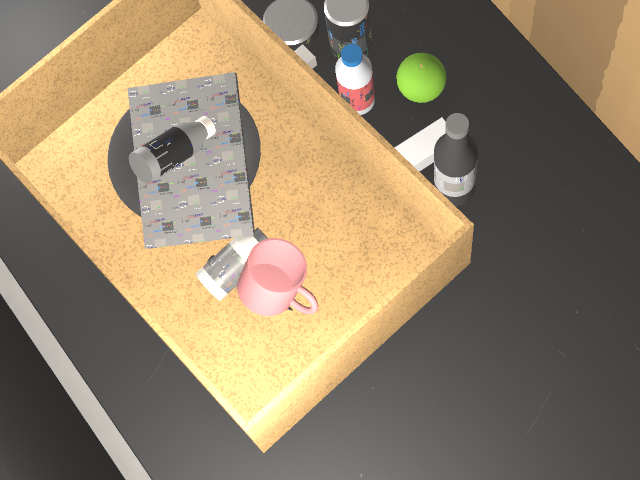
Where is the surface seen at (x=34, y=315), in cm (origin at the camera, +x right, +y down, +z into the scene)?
(-62.6, 16.6, 273.0)

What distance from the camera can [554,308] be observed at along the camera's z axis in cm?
176.1

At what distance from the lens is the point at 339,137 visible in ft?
6.044

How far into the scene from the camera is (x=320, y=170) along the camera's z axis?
185.5 cm

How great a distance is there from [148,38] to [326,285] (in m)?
0.479

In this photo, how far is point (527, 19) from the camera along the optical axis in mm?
2006

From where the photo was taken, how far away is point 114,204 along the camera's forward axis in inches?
73.48

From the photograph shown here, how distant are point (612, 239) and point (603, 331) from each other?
0.450 feet

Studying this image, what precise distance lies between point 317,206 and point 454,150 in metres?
0.265

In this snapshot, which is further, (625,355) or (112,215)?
(112,215)

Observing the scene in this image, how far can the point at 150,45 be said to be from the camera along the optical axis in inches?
76.10

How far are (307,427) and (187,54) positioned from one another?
0.615m

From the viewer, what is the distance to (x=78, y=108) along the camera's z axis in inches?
75.44

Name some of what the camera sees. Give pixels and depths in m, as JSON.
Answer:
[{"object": "can", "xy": [293, 22], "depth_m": 1.902}, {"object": "mug", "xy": [274, 274], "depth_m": 1.762}]

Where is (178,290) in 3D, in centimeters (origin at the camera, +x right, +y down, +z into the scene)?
(-20.6, 7.4, 181.5)

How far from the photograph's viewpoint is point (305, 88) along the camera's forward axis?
179.5 centimetres

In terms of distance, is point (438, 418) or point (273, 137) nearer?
point (438, 418)

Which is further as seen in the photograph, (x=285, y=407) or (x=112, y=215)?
(x=112, y=215)
